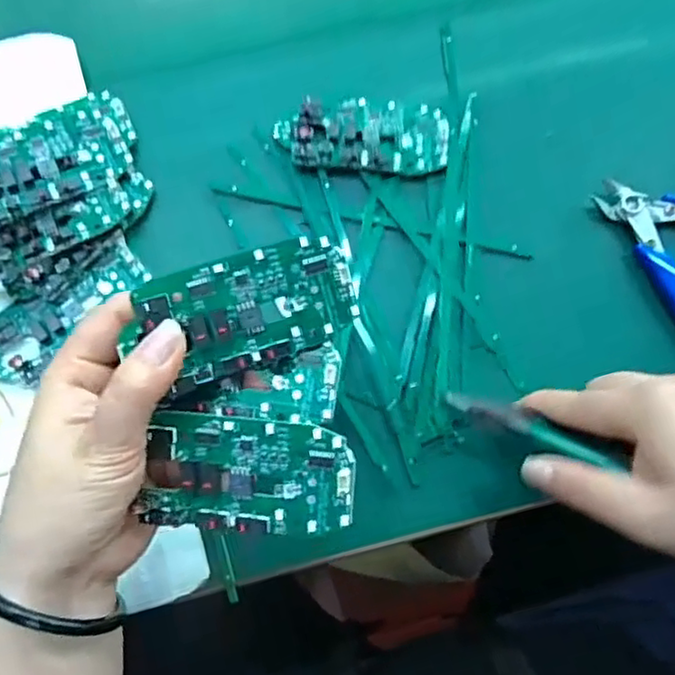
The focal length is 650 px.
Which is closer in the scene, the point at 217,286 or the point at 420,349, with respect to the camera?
the point at 217,286

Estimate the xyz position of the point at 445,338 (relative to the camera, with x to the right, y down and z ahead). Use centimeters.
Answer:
(5.8, 0.1, 35.9)

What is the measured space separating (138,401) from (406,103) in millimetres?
254

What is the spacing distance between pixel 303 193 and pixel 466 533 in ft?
0.861

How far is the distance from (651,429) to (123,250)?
27.8 centimetres

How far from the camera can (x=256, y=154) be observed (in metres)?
0.388

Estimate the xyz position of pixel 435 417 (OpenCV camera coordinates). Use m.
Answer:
(0.052, 0.043, 0.350)

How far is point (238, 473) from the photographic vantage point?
25.4cm

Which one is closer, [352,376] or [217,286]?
[217,286]

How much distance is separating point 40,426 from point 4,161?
17.6 cm

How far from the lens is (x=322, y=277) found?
0.270 m

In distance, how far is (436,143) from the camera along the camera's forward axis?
0.389 metres

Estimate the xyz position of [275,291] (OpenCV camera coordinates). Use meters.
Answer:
(-0.026, -0.019, 0.268)

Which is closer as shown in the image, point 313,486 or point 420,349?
point 313,486

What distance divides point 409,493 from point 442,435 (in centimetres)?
3.6

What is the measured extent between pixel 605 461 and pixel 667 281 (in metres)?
0.134

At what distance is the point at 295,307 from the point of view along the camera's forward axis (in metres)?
0.268

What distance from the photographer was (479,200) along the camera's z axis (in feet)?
1.264

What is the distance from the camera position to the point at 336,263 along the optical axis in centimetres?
26.9

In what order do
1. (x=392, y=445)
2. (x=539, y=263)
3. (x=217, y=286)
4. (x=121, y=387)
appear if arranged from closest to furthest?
(x=121, y=387)
(x=217, y=286)
(x=392, y=445)
(x=539, y=263)

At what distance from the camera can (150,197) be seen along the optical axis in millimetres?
373

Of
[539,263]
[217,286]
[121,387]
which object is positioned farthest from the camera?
[539,263]

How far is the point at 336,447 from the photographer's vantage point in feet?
0.811
